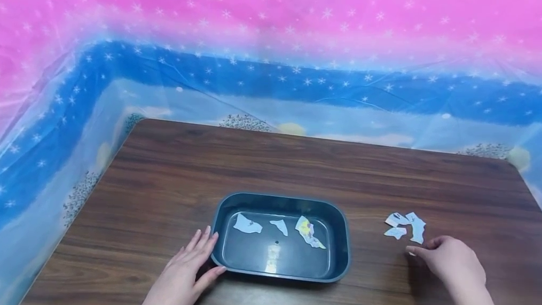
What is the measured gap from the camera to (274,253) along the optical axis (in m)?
0.50

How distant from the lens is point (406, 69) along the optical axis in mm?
572

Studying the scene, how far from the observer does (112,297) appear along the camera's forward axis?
42.3 cm

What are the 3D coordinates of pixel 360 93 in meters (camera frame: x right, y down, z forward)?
(0.198, -0.145, 0.615)

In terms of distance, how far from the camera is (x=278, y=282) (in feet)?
1.54

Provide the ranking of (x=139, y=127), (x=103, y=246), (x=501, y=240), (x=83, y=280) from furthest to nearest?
(x=139, y=127), (x=501, y=240), (x=103, y=246), (x=83, y=280)

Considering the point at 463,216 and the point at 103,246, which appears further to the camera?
the point at 463,216

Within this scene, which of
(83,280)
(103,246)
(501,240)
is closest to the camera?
(83,280)

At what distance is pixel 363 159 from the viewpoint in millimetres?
696

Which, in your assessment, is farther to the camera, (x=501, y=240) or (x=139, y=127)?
(x=139, y=127)

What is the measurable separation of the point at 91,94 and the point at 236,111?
0.32m

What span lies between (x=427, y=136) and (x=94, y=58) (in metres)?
0.81

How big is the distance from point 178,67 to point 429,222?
2.180 feet

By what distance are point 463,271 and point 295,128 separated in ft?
1.52

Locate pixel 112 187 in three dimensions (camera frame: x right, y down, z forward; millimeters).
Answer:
(-348, 85, 566)

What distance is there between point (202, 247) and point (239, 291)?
114mm

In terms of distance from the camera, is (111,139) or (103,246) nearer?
(103,246)

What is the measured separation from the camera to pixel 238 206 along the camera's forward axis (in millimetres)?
560

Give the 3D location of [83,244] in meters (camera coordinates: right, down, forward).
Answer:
(-0.353, 0.191, 0.476)

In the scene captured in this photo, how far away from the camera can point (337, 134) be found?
28.59 inches

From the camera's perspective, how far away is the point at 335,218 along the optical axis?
0.56 meters

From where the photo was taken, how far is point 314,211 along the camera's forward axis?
568mm

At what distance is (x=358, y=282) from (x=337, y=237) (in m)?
0.09
